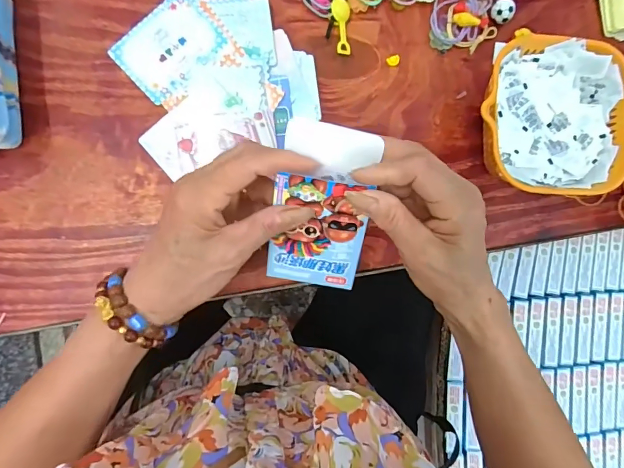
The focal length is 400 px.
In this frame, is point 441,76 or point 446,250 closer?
point 446,250

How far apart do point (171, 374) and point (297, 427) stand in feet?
0.59

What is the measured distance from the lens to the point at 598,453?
516 mm

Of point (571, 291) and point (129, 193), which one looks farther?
point (571, 291)

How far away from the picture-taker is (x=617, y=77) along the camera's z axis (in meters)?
0.35

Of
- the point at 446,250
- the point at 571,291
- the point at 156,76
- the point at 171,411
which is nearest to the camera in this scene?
the point at 446,250

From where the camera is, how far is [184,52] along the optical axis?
0.37 meters

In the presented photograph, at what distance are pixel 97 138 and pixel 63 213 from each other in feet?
0.23

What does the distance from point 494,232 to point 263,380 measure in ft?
0.89

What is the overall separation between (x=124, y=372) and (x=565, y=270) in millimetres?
518

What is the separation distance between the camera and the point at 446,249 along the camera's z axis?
0.25 m

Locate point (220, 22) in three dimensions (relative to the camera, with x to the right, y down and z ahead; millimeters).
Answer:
(-81, -189, 372)

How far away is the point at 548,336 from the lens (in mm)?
505

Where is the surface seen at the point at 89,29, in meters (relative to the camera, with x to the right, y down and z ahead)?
(-0.194, -0.179, 0.369)

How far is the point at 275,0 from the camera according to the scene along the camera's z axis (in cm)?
38.2

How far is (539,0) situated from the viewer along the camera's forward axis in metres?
0.40

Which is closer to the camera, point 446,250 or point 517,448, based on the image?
point 446,250

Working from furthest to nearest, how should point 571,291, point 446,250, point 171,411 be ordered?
point 571,291 → point 171,411 → point 446,250

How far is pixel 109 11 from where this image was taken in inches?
14.64

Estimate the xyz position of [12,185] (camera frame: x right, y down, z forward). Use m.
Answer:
(-0.253, -0.041, 0.360)

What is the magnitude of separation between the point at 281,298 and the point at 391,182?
787 millimetres

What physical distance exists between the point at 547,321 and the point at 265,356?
369mm

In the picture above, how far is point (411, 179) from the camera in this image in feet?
0.80
